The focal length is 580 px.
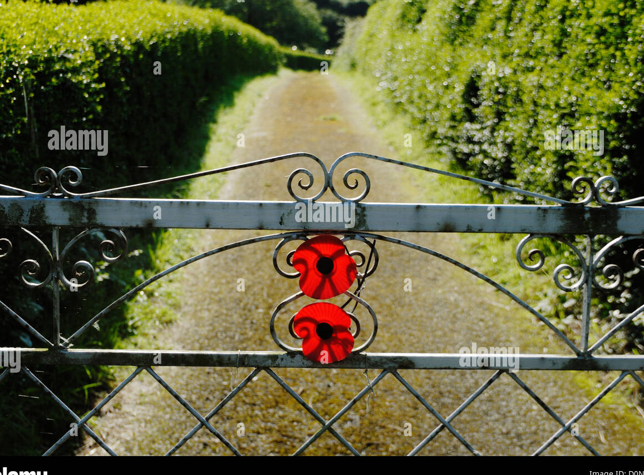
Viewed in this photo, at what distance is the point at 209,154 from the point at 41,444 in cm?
678

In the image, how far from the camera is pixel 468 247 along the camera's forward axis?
6397 mm

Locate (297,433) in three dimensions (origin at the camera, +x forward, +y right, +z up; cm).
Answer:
(371, -16, -125)

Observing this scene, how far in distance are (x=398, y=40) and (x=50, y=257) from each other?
1276 centimetres

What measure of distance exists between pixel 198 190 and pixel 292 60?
3633cm

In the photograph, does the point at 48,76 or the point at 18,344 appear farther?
the point at 48,76

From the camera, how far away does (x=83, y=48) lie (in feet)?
16.8

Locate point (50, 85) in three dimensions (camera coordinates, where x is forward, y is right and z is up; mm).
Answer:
(4428, -2050, 1151)

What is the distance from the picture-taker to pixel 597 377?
4357 mm

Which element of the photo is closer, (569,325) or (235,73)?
(569,325)

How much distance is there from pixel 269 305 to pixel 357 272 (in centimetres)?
339

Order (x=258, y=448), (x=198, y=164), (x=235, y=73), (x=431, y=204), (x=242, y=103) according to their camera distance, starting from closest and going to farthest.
1. (x=431, y=204)
2. (x=258, y=448)
3. (x=198, y=164)
4. (x=242, y=103)
5. (x=235, y=73)

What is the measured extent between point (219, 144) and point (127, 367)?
6.41 m

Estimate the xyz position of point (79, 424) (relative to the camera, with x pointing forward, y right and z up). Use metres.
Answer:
(2.23, -0.93, -0.71)

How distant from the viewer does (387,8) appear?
17760mm

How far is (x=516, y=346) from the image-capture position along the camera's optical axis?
4.76m

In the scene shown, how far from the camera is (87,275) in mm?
2123

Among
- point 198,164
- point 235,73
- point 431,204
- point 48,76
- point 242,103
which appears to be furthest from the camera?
point 235,73

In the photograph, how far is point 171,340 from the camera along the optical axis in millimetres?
4789

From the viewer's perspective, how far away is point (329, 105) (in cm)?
1539

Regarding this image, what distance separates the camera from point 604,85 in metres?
4.55

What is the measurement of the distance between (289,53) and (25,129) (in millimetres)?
40472

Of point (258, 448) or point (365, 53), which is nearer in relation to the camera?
point (258, 448)
